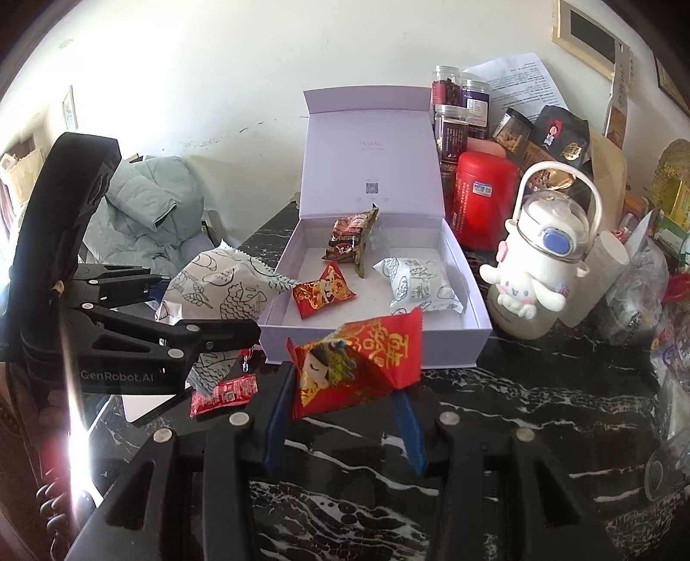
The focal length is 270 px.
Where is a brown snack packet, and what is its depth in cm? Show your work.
Pixel: (349, 237)
Edge pixels: (331, 232), (366, 240)
Span in pixels = sqrt((366 - 331)^2 + (240 - 232)^2) = 36 px
Physical span ≈ 4.8 cm
Distance from the camera = focal length * physical span / span in pixels = 270 * 4.8 / 36 = 36.0 cm
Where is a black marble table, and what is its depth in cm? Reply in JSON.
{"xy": [518, 401], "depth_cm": 21.0}
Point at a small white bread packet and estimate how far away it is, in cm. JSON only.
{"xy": [418, 285], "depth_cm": 27.1}
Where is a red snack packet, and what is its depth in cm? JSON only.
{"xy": [358, 363], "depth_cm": 10.6}
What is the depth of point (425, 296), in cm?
27.3
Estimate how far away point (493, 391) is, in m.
0.23
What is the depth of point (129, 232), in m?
0.59
